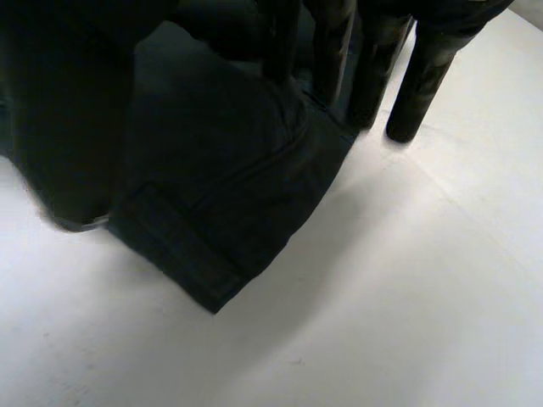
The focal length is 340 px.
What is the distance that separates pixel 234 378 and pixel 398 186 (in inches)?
6.33

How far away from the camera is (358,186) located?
0.21 m

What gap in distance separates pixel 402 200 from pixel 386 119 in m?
0.08

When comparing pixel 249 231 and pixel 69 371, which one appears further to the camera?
pixel 249 231

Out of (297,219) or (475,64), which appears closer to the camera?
(297,219)

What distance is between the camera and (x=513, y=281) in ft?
0.69

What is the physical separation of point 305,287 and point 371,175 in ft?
0.33

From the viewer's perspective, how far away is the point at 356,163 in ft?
0.75

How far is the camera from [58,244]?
14.2 cm

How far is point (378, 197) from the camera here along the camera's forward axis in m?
0.22

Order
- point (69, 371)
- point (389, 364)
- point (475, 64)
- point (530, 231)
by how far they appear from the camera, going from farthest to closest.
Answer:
1. point (475, 64)
2. point (530, 231)
3. point (389, 364)
4. point (69, 371)

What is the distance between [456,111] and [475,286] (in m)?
0.18

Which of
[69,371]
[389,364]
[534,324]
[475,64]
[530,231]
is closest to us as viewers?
[69,371]

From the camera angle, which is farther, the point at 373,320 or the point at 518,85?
the point at 518,85

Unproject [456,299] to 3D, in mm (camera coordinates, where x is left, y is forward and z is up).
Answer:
(-107, 189, -56)

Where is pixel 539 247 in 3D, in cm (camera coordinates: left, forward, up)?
(-19.3, 23.6, -3.3)

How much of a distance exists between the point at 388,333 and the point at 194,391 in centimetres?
9.5

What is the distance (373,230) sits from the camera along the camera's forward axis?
19.9 cm

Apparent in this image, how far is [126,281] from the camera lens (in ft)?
0.47

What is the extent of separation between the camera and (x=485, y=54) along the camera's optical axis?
0.42 m

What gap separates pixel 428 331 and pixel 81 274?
16.8 centimetres

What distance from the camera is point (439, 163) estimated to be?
25.7 cm

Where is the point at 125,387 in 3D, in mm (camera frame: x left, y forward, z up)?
(53, 123, -69)
